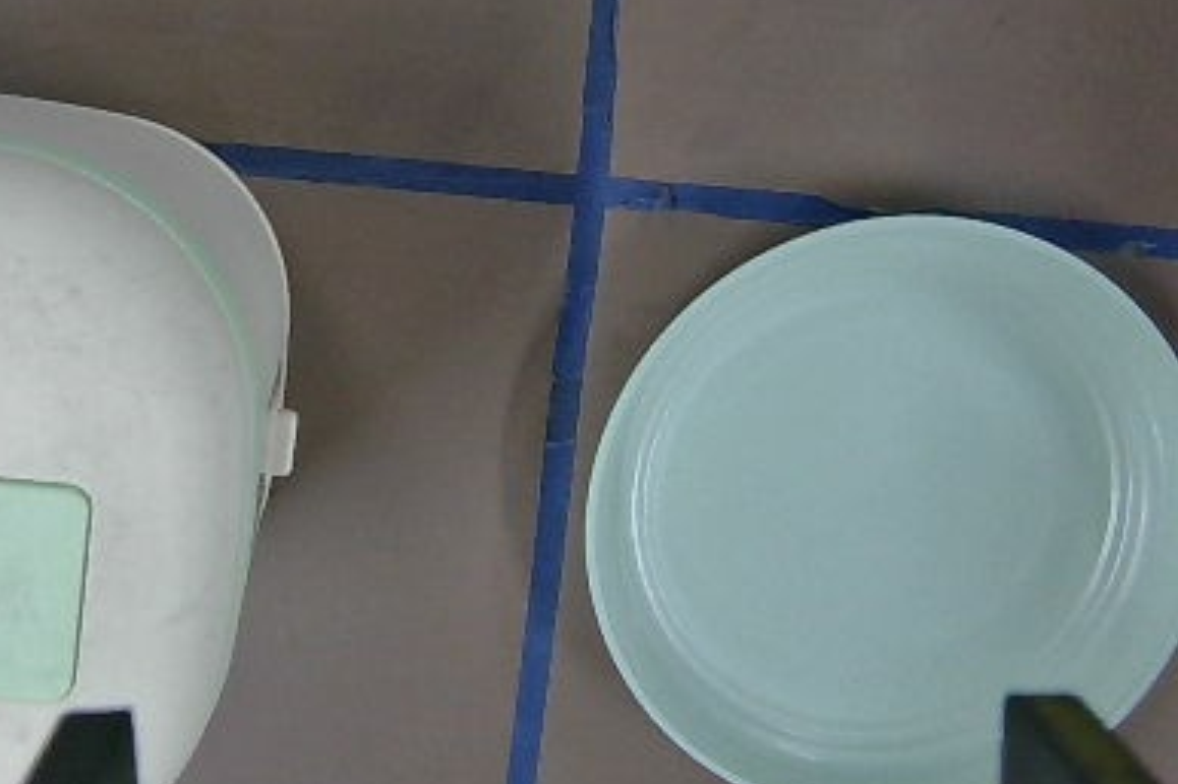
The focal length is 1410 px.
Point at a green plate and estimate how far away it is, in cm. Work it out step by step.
Pixel: (907, 477)
Edges: (628, 684), (1164, 344)
Span in the image = √((1164 − 628)² + (684 − 344)²) = 635 px
Real span ≈ 20.3 cm
Distance from the camera = focal length × real span / span in the image = 1410 × 20.3 / 635 = 45.1 cm
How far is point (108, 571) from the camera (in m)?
0.278
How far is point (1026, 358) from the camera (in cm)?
45.6
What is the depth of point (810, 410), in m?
0.458
